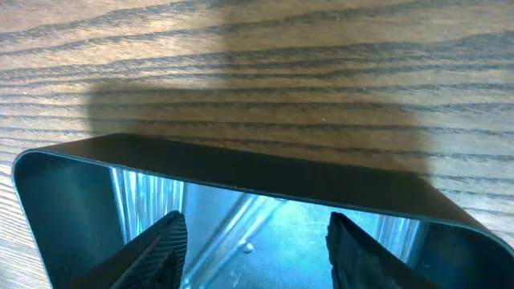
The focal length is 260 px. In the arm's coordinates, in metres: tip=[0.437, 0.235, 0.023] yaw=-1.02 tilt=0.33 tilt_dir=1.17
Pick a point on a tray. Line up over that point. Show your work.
Tray: at (241, 173)
Spot straight below the gripper: (277, 182)
Offset right in the image: about -0.006 m
Offset up in the image: about 0.019 m
Image right, in the arm's axes = (cos(yaw), sin(yaw)) = (cos(-1.02), sin(-1.02)) = (0.523, -0.852)
Image up, in the arm's axes = (-sin(yaw), cos(yaw)) = (0.852, 0.523)
Move = offset right * image right + offset up * image up = -0.006 * (0.523, -0.852) + 0.019 * (0.852, 0.523) = (0.013, 0.015) m
Target = tip + move = (0.437, 0.235) + (0.013, 0.015) = (0.450, 0.250) m
Length of the move = sqrt(0.013^2 + 0.015^2) = 0.01985 m
Lined up before moving (within 0.02 m)? 0.01985 < 0.02, so yes
